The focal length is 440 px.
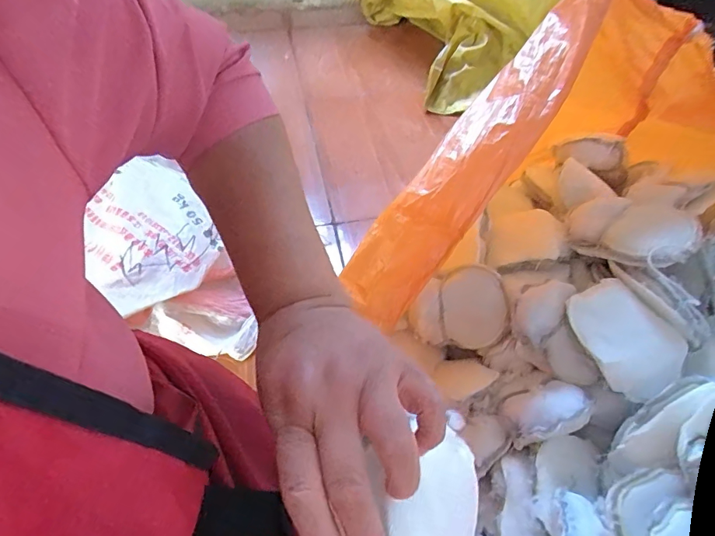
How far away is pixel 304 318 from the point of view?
265 millimetres

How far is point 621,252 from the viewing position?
67.1 cm

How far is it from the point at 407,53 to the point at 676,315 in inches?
54.64

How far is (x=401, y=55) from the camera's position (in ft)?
5.466

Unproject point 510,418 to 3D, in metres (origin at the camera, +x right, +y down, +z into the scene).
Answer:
(0.224, 0.221, 0.650)

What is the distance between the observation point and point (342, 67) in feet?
5.135

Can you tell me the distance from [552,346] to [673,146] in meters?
0.461

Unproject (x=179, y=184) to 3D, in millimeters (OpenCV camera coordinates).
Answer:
(-365, -172, 910)

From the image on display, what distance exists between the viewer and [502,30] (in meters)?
1.442

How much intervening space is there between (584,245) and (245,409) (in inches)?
24.03

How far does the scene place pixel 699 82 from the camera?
2.246ft

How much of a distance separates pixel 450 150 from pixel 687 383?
42.8 centimetres

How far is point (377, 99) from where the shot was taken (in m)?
1.526

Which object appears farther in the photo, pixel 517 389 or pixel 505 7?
pixel 505 7

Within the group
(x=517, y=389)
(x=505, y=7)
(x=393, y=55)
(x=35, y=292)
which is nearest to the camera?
(x=35, y=292)

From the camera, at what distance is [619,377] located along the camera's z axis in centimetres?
61.6

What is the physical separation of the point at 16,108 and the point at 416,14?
167.6cm

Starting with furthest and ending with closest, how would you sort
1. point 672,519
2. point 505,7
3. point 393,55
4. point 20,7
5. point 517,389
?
point 393,55, point 505,7, point 517,389, point 672,519, point 20,7

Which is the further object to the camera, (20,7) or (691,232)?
(691,232)

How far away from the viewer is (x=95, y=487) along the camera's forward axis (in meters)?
0.164

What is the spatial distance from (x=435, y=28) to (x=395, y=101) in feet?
1.035

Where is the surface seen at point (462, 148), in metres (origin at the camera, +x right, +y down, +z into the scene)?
(0.144, -0.165, 0.612)
